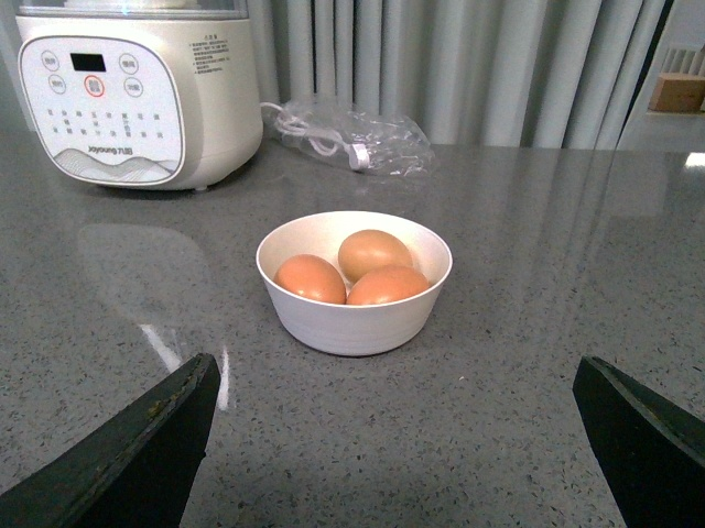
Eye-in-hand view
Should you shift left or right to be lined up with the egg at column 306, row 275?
Left

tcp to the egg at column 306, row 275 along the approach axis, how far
About 14.4 cm

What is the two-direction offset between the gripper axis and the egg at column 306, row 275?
Left 3.6 cm, then down 6.1 cm

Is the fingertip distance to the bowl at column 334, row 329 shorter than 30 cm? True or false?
True

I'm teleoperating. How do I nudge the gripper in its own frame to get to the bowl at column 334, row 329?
Left 1.9 cm, then down 7.6 cm, then forward 11.2 cm

